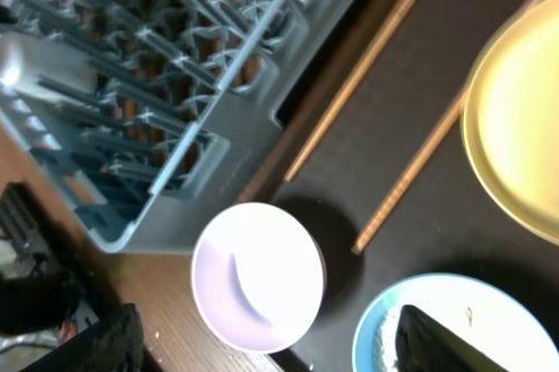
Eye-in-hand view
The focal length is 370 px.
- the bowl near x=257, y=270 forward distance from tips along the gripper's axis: 209 millimeters
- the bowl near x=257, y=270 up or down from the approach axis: down
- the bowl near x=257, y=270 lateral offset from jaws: left: 8 millimeters
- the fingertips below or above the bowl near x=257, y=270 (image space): below
